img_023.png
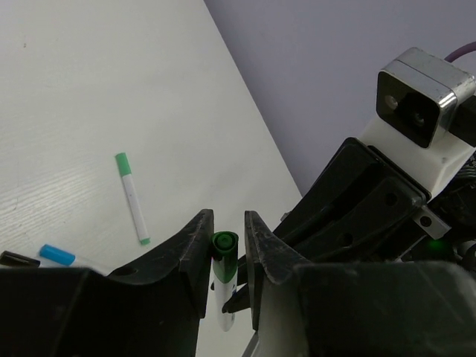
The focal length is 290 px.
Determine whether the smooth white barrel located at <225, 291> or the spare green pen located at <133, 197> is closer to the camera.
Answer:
the smooth white barrel
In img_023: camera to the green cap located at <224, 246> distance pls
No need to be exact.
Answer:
roughly 126 millimeters
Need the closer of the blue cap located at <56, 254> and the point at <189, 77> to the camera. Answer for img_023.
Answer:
the blue cap located at <56, 254>
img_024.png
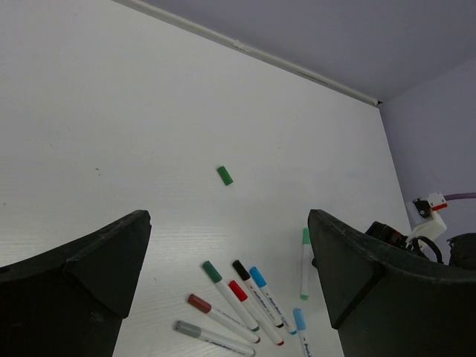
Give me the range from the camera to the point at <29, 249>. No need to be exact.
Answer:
roughly 286 millimeters
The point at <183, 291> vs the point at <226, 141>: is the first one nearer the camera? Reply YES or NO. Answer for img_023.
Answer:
YES
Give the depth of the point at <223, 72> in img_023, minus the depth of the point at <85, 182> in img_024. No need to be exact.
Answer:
301 millimeters
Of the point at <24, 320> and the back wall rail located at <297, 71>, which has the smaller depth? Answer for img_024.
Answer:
the point at <24, 320>
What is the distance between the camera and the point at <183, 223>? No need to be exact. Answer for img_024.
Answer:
roughly 392 millimeters
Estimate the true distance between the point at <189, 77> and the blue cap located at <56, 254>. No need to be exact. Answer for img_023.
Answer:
roughly 380 millimeters
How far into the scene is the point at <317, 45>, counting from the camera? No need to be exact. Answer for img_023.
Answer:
roughly 641 millimeters
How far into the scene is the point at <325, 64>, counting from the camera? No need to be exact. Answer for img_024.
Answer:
roughly 690 millimeters
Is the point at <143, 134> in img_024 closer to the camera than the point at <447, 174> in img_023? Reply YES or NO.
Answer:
NO
